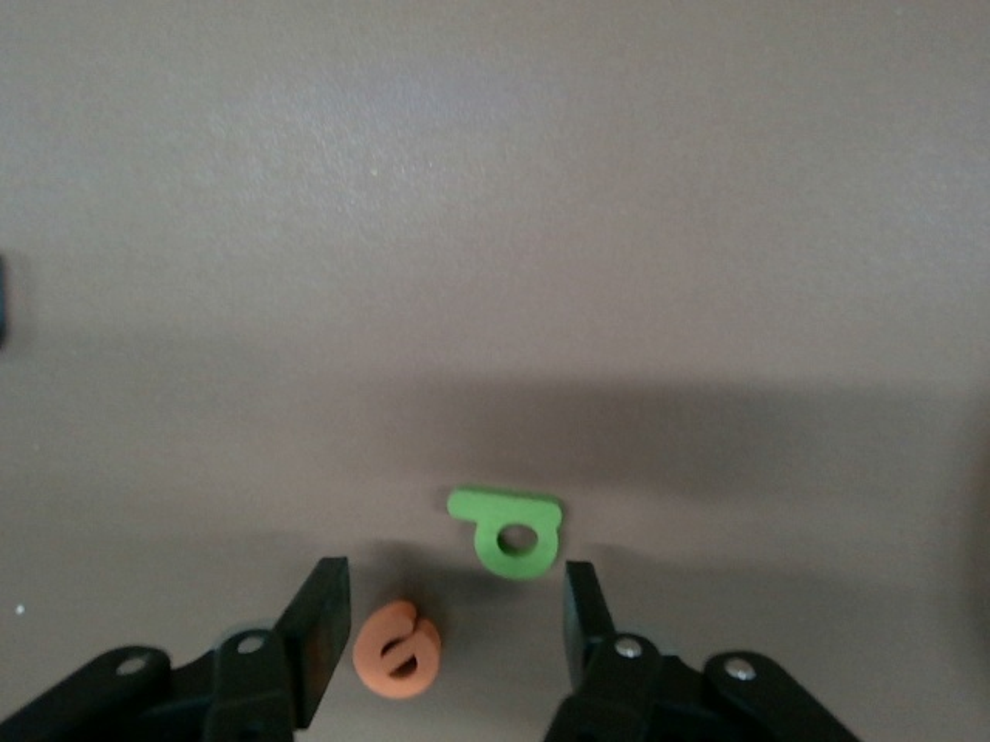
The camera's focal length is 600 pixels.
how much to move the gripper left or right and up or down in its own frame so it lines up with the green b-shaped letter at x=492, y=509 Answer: right: 0.009 m, up: 0.021 m
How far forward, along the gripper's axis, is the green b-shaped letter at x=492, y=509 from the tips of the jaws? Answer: 0.008 m
